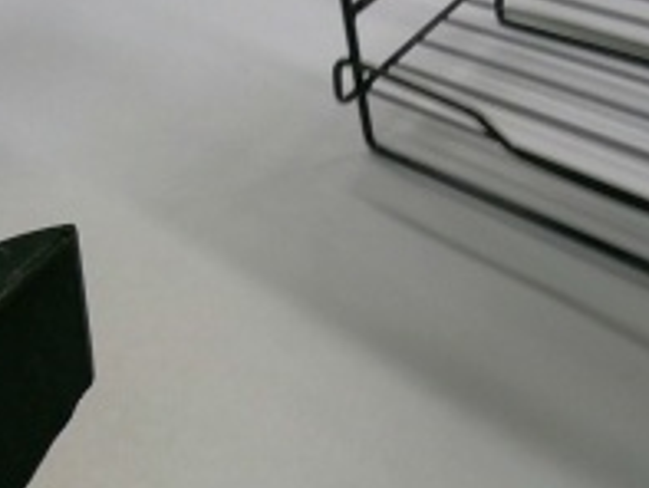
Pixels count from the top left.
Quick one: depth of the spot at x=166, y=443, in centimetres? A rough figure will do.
22 centimetres
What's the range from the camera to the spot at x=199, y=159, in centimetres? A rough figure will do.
31 centimetres
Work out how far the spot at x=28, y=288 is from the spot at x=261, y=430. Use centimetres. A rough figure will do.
15 centimetres
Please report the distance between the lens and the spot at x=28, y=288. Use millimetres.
79 millimetres
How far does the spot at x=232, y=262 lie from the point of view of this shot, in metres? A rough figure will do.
0.27 metres
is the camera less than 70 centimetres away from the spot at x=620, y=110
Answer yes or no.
yes
